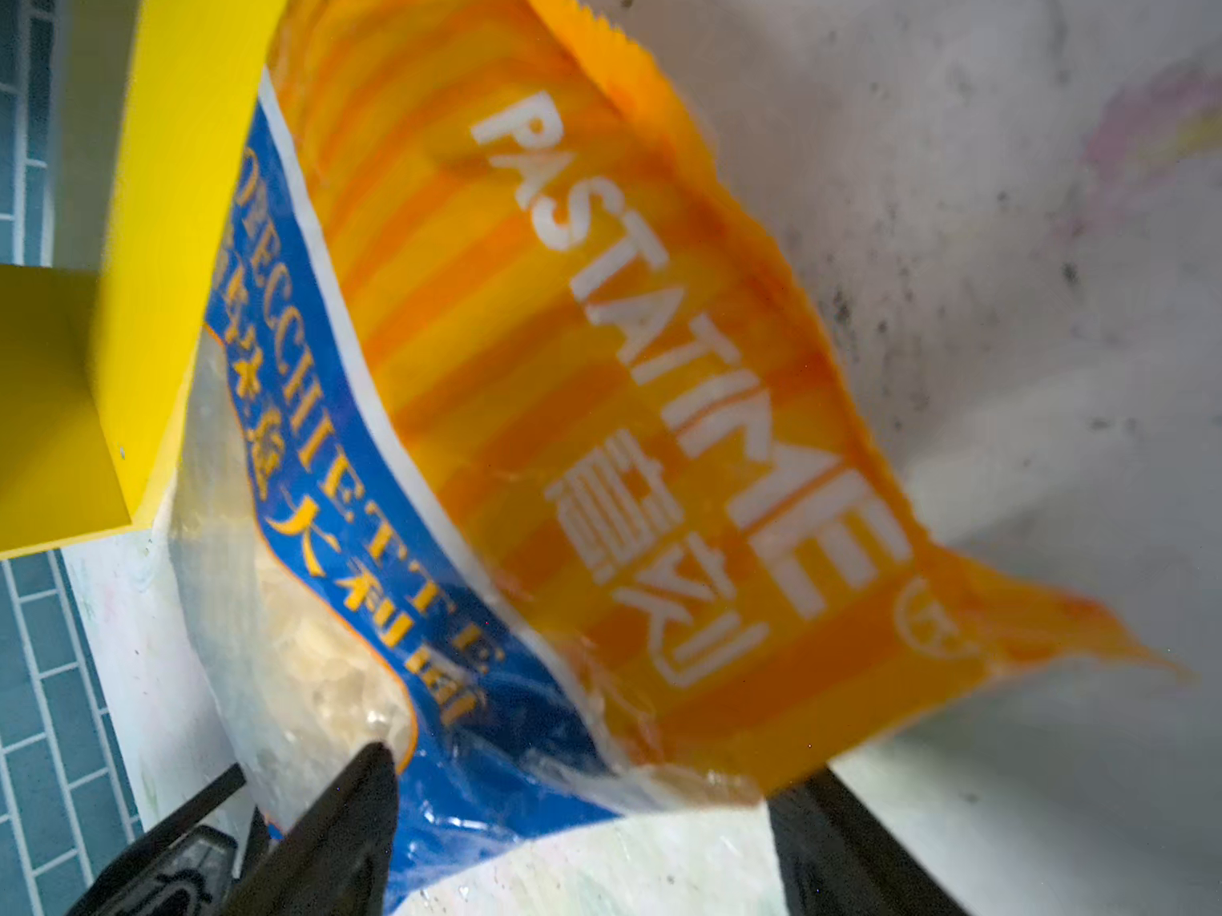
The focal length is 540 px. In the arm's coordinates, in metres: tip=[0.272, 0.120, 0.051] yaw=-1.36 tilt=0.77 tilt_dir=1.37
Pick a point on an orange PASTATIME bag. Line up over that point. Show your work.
Orange PASTATIME bag: pixel (542, 397)
Going straight down, the gripper lands at: (567, 766)
Offset right in the picture ~ 0.004 m
Offset up in the picture ~ 0.061 m
Picture right, in the arm's axes = (cos(yaw), sin(yaw)) = (cos(-1.36), sin(-1.36)) = (0.209, -0.978)
Picture up, in the arm's axes = (-sin(yaw), cos(yaw)) = (0.978, 0.209)
Move = offset right * picture right + offset up * picture up = 0.004 * (0.209, -0.978) + 0.061 * (0.978, 0.209) = (0.060, 0.009) m
Goal = tip + move = (0.272, 0.120) + (0.060, 0.009) = (0.332, 0.129) m
Length of the move = sqrt(0.060**2 + 0.009**2) = 0.061 m
Lined up before moving (within 0.02 m)? 0.061 >= 0.02, so no
